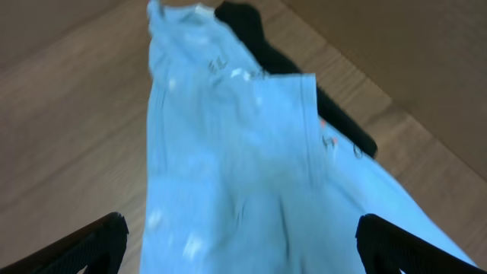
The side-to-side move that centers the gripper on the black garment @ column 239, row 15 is 0.2 inches left.
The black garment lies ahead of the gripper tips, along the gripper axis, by 13.2 inches.
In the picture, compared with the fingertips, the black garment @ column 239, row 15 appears higher.
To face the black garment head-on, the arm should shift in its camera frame up.
